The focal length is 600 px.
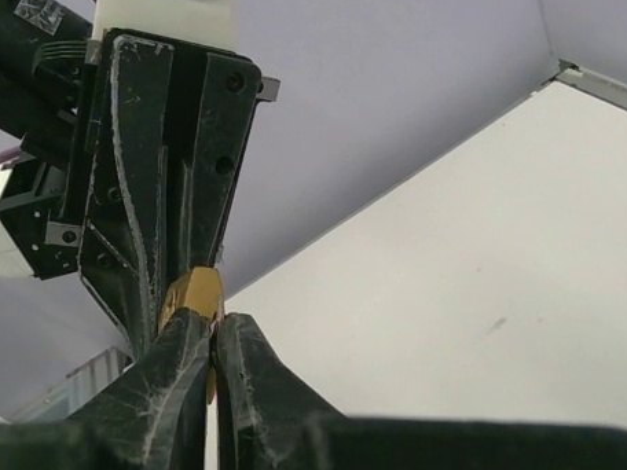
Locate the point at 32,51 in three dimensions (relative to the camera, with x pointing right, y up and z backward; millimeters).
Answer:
(-139, 92, -278)

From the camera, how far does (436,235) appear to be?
2.365ft

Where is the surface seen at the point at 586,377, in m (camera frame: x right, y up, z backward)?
(0.227, -0.120, -0.534)

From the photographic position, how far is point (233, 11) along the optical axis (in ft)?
0.76

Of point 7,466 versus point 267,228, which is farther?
point 267,228

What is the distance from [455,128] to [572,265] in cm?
30.7

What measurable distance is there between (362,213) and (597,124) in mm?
285

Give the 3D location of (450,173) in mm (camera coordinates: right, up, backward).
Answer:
(168, 77, -781)

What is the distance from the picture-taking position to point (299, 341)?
2.285 ft

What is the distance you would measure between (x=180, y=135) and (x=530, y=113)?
0.67 m

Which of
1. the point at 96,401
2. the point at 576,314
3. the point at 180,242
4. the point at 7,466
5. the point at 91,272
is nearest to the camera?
the point at 7,466

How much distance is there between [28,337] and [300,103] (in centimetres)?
49.4

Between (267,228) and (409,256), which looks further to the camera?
(267,228)

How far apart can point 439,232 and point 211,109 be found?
53.3 centimetres

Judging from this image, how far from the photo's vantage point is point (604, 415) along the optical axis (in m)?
0.51

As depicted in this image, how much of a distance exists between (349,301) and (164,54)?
528 mm

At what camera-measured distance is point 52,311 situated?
779 millimetres

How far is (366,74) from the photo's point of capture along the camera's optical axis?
0.77m

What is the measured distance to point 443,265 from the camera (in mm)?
684

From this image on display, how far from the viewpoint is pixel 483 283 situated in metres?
0.64

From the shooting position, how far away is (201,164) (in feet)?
0.72

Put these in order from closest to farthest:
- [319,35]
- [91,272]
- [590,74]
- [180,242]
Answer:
1. [180,242]
2. [91,272]
3. [319,35]
4. [590,74]

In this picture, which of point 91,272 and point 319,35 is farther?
point 319,35
